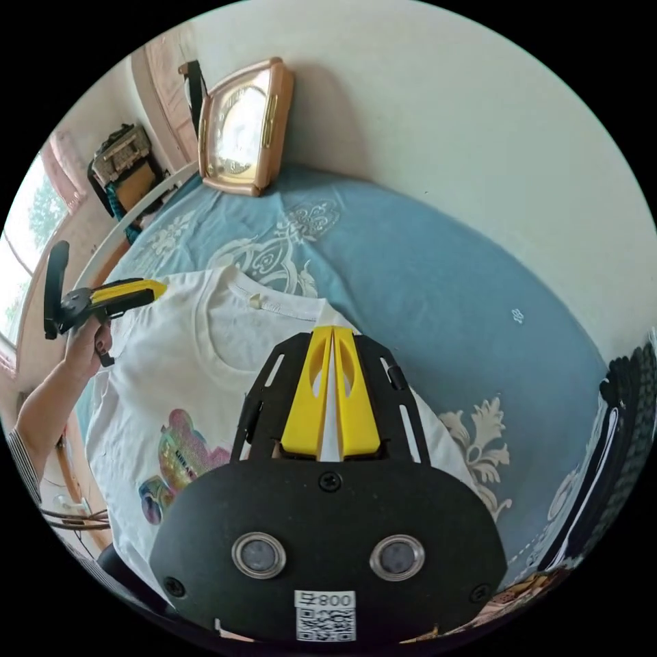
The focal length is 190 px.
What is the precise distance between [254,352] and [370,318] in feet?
0.545

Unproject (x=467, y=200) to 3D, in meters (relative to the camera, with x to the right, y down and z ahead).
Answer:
(0.278, -0.273, 0.276)

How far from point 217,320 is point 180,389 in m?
0.129

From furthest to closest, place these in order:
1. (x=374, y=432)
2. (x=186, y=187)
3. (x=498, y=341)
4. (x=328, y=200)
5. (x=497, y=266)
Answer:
(x=186, y=187) → (x=328, y=200) → (x=497, y=266) → (x=498, y=341) → (x=374, y=432)

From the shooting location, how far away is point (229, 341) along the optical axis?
26.2 centimetres

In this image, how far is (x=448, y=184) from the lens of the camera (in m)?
0.275

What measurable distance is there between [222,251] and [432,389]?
0.450 meters

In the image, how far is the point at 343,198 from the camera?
0.363 meters

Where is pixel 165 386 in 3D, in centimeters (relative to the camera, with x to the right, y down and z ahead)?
(-27.9, 8.8, 24.2)

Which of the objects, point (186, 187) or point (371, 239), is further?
point (186, 187)

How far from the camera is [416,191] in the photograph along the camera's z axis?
1.102 feet

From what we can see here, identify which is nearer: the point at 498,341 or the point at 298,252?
the point at 498,341

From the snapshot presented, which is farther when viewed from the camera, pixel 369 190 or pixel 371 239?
pixel 369 190

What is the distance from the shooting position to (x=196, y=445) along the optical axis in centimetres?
20.8

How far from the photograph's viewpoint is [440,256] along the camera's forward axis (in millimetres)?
285

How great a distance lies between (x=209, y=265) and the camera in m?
0.334

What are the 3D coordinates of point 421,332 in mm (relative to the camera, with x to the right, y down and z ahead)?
(121, -2, 243)

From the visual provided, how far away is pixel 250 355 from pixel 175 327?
17.8 centimetres

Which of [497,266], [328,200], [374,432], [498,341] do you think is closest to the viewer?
[374,432]

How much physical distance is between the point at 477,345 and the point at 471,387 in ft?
0.198

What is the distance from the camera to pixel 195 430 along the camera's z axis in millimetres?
216

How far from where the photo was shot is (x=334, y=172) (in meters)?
0.414

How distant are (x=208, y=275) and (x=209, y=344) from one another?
140mm
